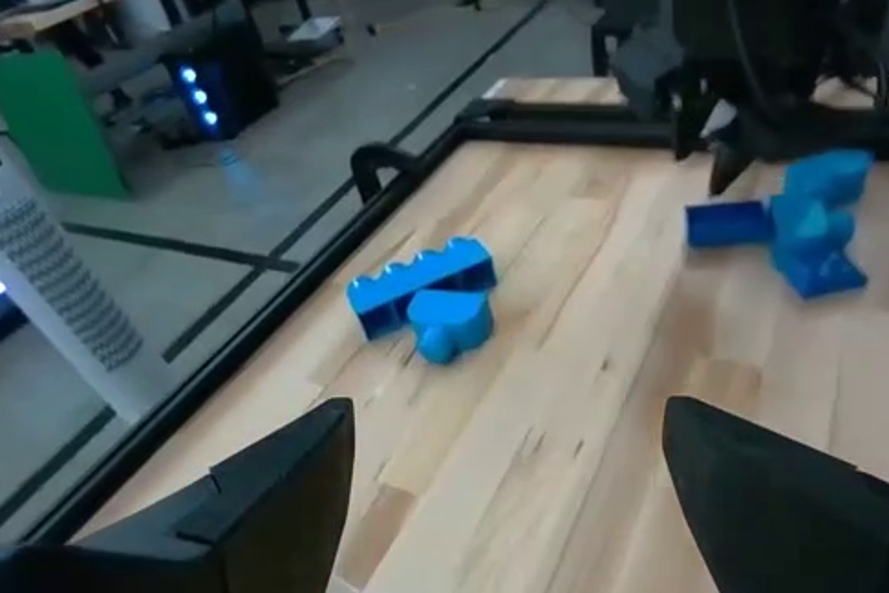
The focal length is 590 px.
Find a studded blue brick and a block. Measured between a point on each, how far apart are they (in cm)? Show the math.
Studded blue brick: at (727, 224), depth ≈ 49.9 cm
Block: at (454, 269), depth ≈ 51.2 cm
Difference across the image ≈ 23.4 cm
Depth difference = 51.2 - 49.9 = 1.3 cm
Straight-line distance = sqrt(difference across the image^2 + depth difference^2) = sqrt(23.4^2 + 1.3^2) = 23.4 cm
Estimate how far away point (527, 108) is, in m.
0.755
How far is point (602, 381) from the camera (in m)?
0.427
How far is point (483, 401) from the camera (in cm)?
43.7
